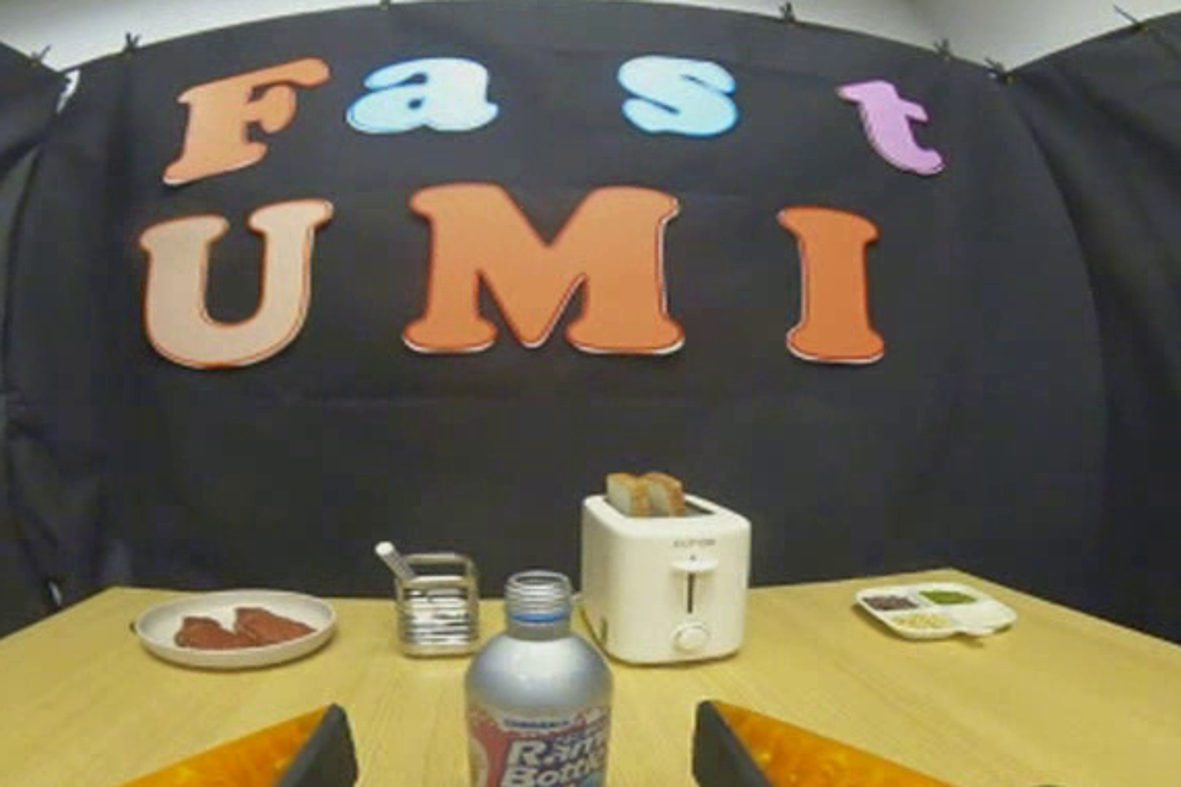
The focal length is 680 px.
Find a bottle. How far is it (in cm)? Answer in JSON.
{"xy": [537, 676], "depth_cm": 28.3}
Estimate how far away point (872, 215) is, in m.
0.86
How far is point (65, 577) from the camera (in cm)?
94.1
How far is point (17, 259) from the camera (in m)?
0.86
